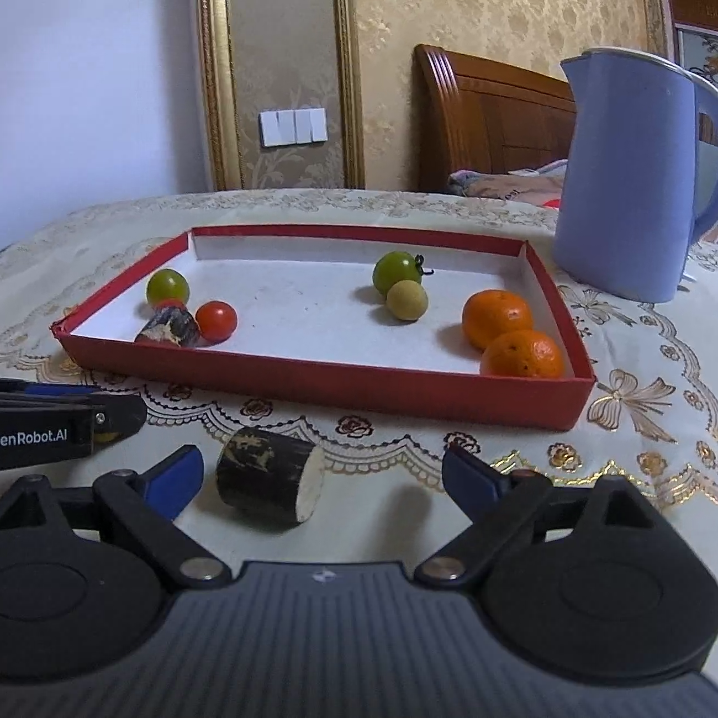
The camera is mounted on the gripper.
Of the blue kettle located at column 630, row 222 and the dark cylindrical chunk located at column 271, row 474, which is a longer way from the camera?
the blue kettle
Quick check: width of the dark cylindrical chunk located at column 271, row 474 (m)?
about 0.042 m
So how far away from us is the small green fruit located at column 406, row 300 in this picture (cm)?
about 26.7 cm
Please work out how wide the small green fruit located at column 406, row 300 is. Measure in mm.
about 26 mm
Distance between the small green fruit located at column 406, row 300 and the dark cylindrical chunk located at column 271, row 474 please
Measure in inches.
about 6.4 in
